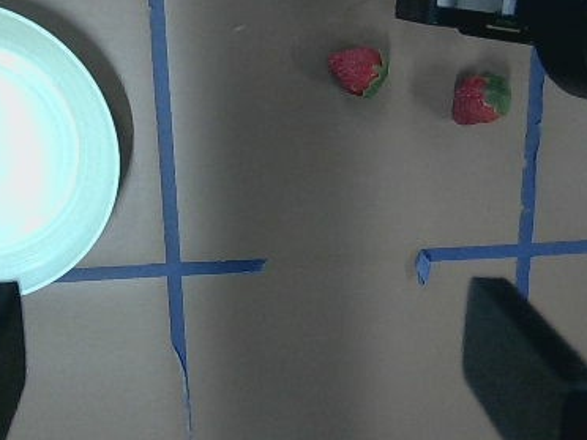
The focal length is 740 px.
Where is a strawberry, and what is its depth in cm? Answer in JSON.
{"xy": [360, 68], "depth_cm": 44.0}
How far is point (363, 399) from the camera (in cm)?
53.5
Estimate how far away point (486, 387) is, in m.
0.134
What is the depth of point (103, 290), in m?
0.511
